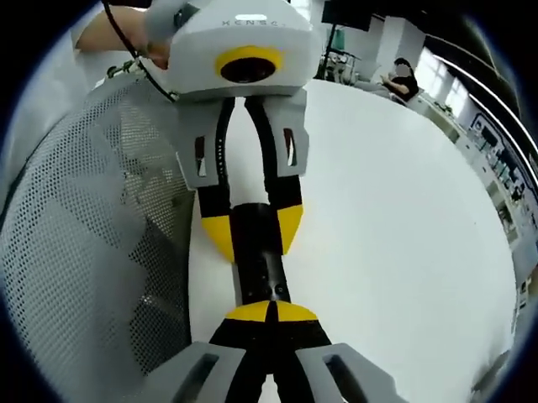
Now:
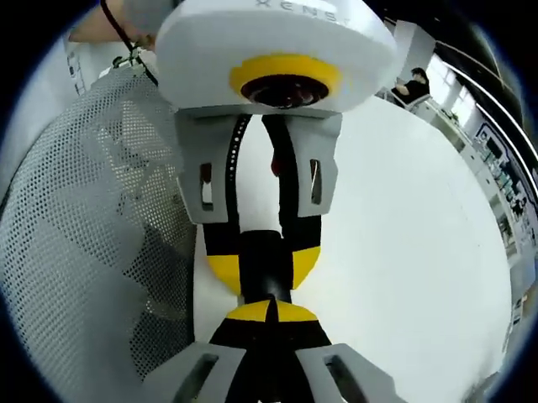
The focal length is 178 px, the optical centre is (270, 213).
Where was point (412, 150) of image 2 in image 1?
[403, 141]
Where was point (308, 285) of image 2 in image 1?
[298, 258]
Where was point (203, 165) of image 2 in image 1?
[197, 139]
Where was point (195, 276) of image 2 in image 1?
[191, 254]
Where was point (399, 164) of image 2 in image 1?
[390, 153]
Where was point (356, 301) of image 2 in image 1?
[349, 278]
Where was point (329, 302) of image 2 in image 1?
[321, 278]
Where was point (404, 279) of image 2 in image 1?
[399, 258]
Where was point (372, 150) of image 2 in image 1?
[362, 141]
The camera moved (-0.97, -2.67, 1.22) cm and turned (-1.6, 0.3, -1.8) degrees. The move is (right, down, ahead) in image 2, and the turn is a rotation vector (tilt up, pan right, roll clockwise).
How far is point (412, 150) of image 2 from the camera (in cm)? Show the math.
In image 1: (403, 141)
Lens distortion: too large to triangulate
Estimated depth ~ 32.6 cm
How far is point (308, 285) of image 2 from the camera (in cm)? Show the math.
In image 1: (298, 258)
Lens distortion: too large to triangulate
Estimated depth ~ 15.9 cm
